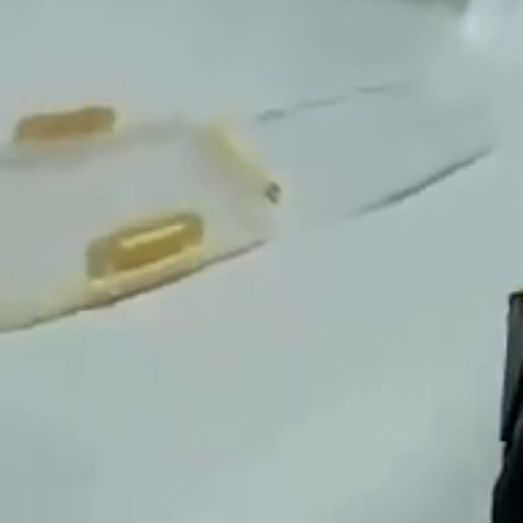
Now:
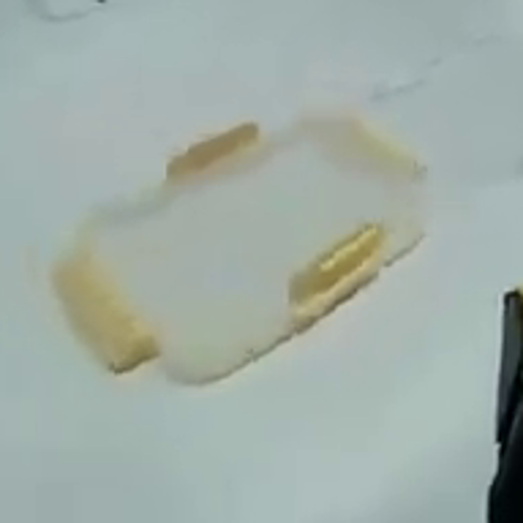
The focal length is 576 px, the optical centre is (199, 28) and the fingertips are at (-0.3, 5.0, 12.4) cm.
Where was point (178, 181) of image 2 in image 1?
[22, 146]
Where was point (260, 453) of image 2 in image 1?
[25, 407]
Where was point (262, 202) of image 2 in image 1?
[103, 184]
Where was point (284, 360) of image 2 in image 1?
[83, 328]
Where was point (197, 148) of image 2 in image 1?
[43, 119]
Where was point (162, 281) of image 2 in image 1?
out of view
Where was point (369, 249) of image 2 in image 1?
[180, 241]
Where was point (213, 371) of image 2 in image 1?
[4, 323]
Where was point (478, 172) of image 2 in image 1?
[335, 200]
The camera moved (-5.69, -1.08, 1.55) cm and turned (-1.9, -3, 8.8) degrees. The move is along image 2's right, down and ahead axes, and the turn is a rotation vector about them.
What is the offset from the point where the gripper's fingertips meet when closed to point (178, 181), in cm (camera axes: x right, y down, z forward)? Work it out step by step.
In image 1: (22, 146)
Lens distortion: small
Corrected for the turn = (22, 146) rotated by (1.9, 3, -8.8) degrees = (74, 148)
Shift in x = 74 - 178 = -104 px
Pixels from centre = 74 - 199 = -125 px
Depth = (focal length × move right - pixels from centre × move ahead) / shift = (576 × (-5.69) - (-125) × 1.55) / (-104) = (-3277.44 - (-193.75)) / (-104) = -3083.69 / (-104) = 29.7 cm
Right of the camera ≈ -1.1 cm
Down from the camera ≈ 8.1 cm
Offset = (right, down, depth) - fingertips = (-1.1, 8.1, 29.7) - (-0.3, 5.0, 12.4) = (-0.8, 3.1, 17.3) cm
Is that point where the fingertips would close? no
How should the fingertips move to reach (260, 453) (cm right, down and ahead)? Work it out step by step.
In image 1: (25, 407)
Lens distortion: too large to triangulate
Depth ≈ 17.2 cm
Right of the camera ≈ 2.3 cm
Down from the camera ≈ 16.0 cm
Offset = (right, down, depth) - fingertips = (2.3, 16.0, 17.2) - (-0.3, 5.0, 12.4) = (2.6, 11.0, 4.8) cm
Is that point where the fingertips would close? no
